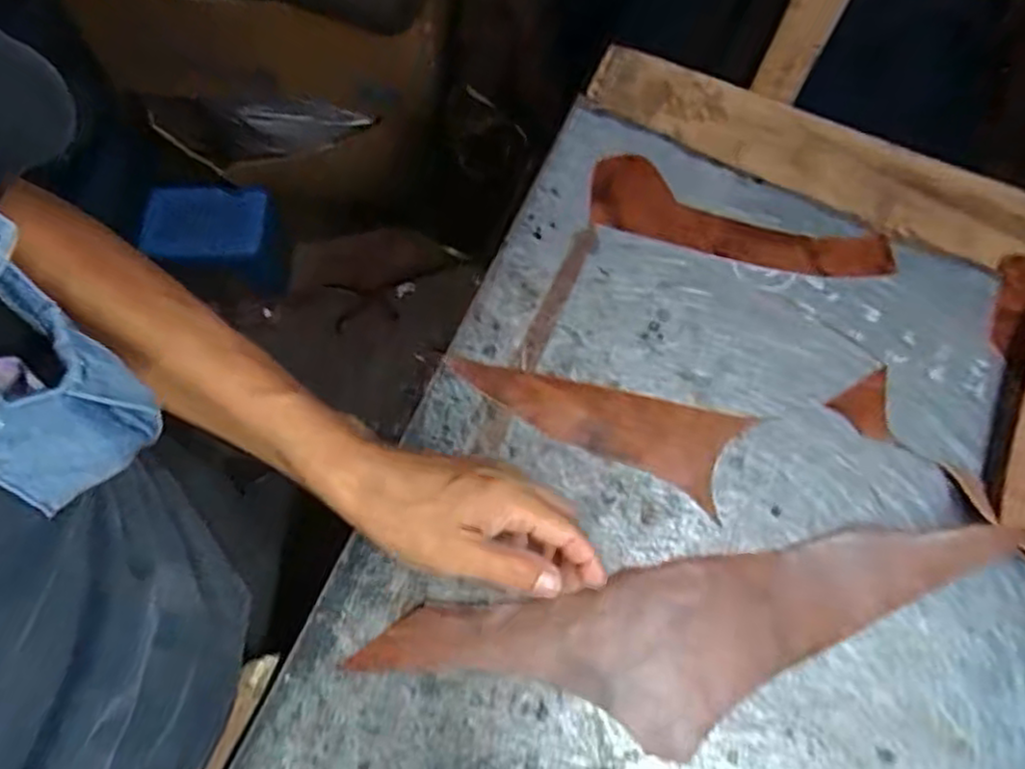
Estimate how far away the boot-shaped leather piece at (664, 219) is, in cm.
52.7
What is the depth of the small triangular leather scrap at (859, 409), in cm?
48.9
